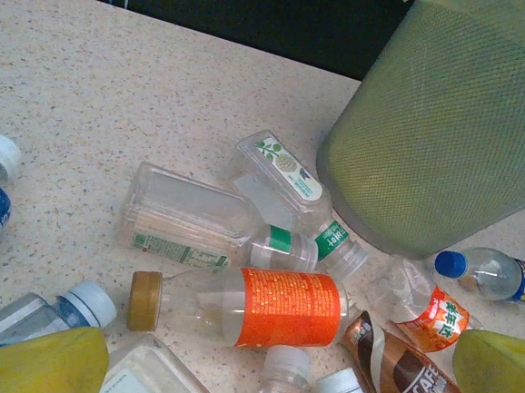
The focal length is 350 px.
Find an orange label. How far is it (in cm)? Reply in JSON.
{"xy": [291, 308], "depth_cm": 25.0}
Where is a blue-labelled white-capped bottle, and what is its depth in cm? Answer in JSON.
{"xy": [3, 153], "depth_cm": 23.5}
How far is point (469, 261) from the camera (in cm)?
41.3
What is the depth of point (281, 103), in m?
0.49
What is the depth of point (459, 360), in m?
0.09
